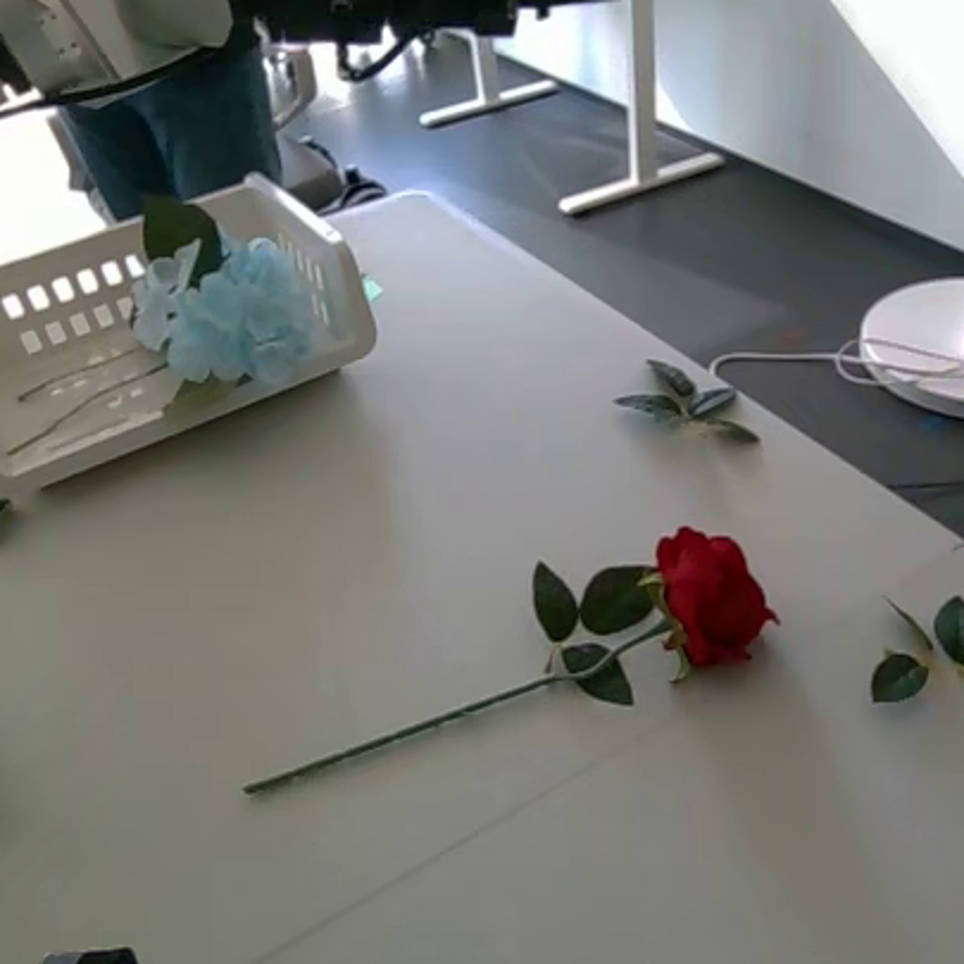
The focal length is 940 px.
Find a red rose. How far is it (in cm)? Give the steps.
Location: (720, 610)
Endpoints: (678, 531), (742, 659)
Span in the image = √((742 - 678)² + (659 - 531)²) = 143 px
Actual span ≈ 9.0 cm
Depth = focal length × actual span / span in the image = 940 × 9.0 / 143 = 59.2 cm
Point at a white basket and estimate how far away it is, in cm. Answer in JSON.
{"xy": [65, 372], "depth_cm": 95.1}
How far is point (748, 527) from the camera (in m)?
0.693
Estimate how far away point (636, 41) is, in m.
2.690
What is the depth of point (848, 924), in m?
0.468
